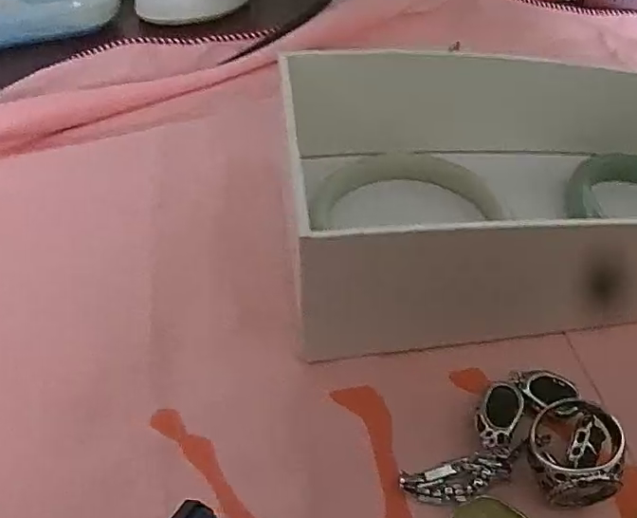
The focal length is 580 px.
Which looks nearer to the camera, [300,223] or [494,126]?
[300,223]

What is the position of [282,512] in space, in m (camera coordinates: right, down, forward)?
(-0.011, 0.059, 0.130)

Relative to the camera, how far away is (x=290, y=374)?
158mm

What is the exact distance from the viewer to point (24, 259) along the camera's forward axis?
0.190 metres

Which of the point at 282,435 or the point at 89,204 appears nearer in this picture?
the point at 282,435

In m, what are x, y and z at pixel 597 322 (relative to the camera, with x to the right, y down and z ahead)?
(0.086, 0.018, 0.165)

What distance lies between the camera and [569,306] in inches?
6.19

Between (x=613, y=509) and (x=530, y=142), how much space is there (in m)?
0.153

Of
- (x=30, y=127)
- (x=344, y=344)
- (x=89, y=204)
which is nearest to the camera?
(x=344, y=344)

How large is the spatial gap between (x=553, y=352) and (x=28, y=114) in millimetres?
229

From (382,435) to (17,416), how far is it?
0.345 ft

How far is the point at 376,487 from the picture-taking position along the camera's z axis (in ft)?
0.440

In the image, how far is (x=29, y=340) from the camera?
16.6 cm

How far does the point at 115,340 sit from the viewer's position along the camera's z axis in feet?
0.544

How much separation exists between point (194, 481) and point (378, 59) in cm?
14.7

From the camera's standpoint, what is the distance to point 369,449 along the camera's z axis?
141 millimetres

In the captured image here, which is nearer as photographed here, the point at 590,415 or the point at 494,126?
the point at 590,415

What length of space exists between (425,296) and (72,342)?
0.346 feet

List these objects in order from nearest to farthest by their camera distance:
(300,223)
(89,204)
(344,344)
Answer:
1. (300,223)
2. (344,344)
3. (89,204)

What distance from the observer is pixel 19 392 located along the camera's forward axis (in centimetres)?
15.4

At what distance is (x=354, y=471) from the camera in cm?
13.7

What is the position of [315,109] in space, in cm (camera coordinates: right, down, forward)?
(-0.3, -5.4, 20.8)

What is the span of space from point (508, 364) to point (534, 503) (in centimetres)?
4.3
